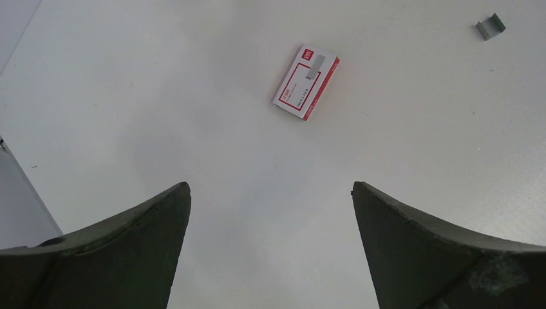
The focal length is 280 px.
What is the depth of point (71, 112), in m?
0.41
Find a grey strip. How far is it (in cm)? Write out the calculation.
Position in the image: (315, 67)
Edges: (309, 79), (322, 55)
Span in pixels = √((322 − 309)² + (79 − 55)²) = 27 px
Actual span ≈ 2.6 cm
Distance = focal length × actual span ÷ span in pixels = 280 × 2.6 ÷ 27 = 27.0 cm
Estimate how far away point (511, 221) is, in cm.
22.2
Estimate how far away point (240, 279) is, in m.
0.30
